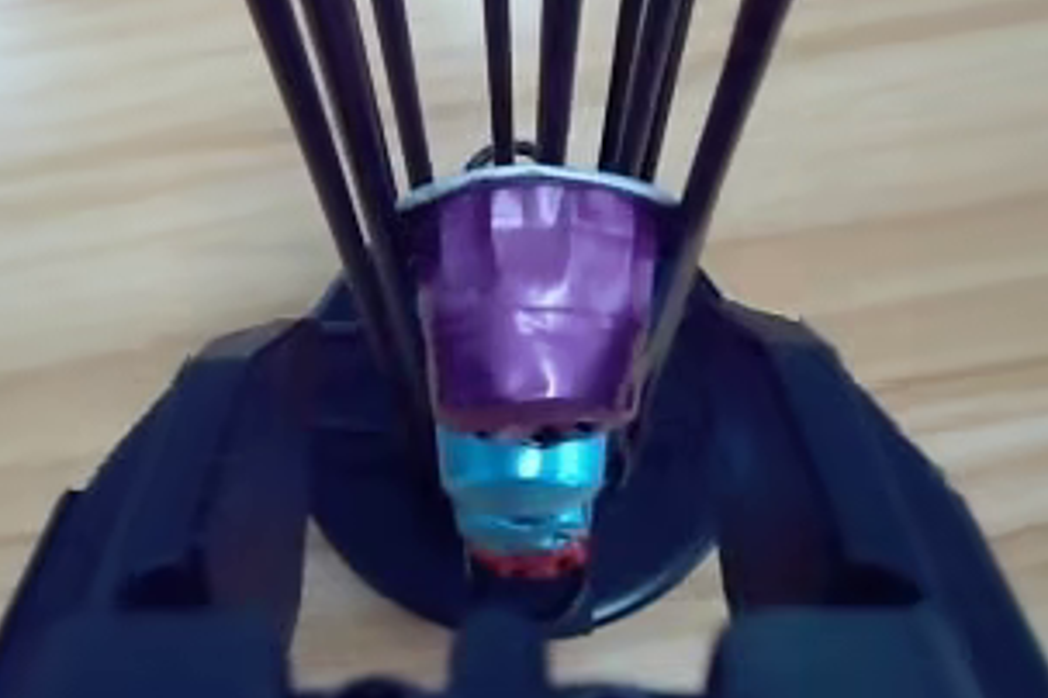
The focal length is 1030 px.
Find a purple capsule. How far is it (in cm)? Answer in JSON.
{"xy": [530, 257], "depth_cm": 10.7}
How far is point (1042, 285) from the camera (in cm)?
25.5
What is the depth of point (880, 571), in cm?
7.0
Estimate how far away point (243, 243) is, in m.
0.264
